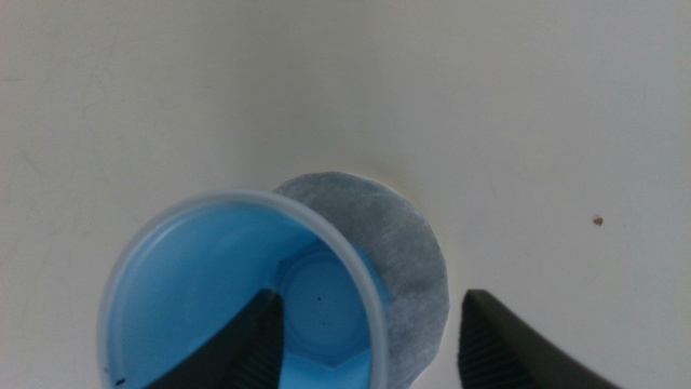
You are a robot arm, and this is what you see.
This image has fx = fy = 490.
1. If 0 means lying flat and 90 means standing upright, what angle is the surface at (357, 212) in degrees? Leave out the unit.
3
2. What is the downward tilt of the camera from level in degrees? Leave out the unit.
80
